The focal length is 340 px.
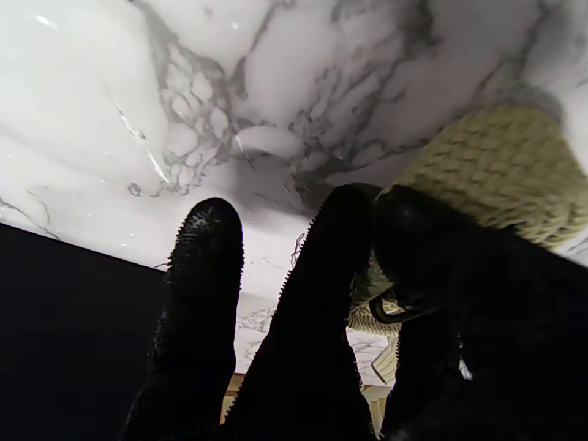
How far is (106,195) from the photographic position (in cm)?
13.6

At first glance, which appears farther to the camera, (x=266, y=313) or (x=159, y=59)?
(x=266, y=313)

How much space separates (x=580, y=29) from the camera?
71 mm

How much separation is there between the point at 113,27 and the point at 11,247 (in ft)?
0.409

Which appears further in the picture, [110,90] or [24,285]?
[24,285]

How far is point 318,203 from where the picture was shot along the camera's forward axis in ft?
0.443

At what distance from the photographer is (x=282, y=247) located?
6.61 inches

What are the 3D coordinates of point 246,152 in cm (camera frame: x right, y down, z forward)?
(-1.5, -2.2, 11.2)

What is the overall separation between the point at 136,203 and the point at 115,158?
0.027 m

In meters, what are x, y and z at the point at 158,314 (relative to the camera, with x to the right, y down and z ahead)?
(-0.072, 0.051, 0.188)

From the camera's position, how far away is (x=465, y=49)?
78 mm

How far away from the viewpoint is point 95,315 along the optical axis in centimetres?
16.8

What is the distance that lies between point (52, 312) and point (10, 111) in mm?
94

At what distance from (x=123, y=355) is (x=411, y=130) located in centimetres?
16.6

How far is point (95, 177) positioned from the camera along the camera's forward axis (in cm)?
12.7

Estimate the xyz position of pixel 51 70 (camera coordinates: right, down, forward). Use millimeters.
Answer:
(-61, -38, 90)

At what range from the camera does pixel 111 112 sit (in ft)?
0.331

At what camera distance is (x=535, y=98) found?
0.087 metres

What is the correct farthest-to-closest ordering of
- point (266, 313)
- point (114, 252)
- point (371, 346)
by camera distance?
point (371, 346)
point (266, 313)
point (114, 252)

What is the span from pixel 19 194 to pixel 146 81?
8.5cm

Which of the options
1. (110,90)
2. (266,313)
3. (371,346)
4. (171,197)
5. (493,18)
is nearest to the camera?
(493,18)

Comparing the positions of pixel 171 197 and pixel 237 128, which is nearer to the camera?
pixel 237 128

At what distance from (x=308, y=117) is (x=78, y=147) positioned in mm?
75
